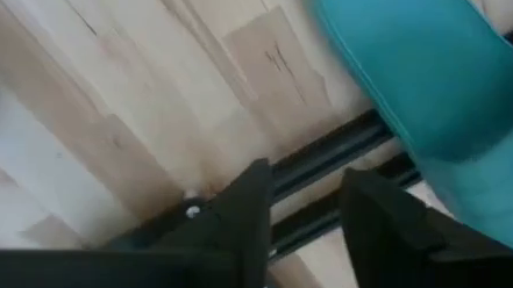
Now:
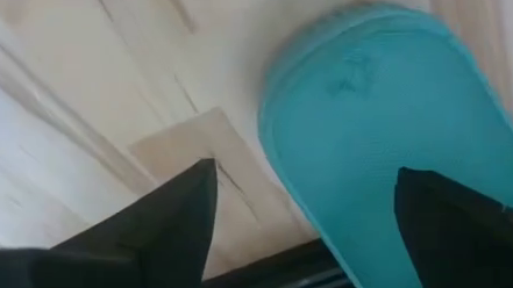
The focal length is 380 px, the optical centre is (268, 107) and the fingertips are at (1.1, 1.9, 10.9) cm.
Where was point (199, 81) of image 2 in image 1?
out of view
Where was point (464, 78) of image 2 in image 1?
out of view
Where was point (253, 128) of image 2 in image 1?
[301, 20]
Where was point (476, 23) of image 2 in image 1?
out of view
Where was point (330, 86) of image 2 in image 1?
out of view
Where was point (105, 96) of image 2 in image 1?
out of view
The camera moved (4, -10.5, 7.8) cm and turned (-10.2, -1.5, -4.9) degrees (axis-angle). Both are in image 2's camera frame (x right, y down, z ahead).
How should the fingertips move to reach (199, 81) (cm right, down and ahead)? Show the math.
In image 1: out of view, so can't triangulate
Depth: about 13.9 cm
Right of the camera = (x - centre x) * depth / focal length = (199 - 268) * 13.9 / 380 = -2.5 cm
Down from the camera = (y - centre y) * depth / focal length = (81 - 107) * 13.9 / 380 = -1.0 cm
Offset = (right, down, depth) - fingertips = (-2.5, -1.0, 13.9) - (1.1, 1.9, 10.9) = (-3.6, -2.9, 3.0) cm
Would closing now pinch that exact spot? no
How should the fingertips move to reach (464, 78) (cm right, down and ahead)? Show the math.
In image 1: out of view, so can't triangulate
Depth: about 13.4 cm
Right of the camera = (x - centre x) * depth / focal length = (464 - 268) * 13.4 / 380 = 6.9 cm
Down from the camera = (y - centre y) * depth / focal length = (78 - 107) * 13.4 / 380 = -1.0 cm
Offset = (right, down, depth) - fingertips = (6.9, -1.0, 13.4) - (1.1, 1.9, 10.9) = (5.8, -2.9, 2.5) cm
Would closing now pinch that exact spot? no
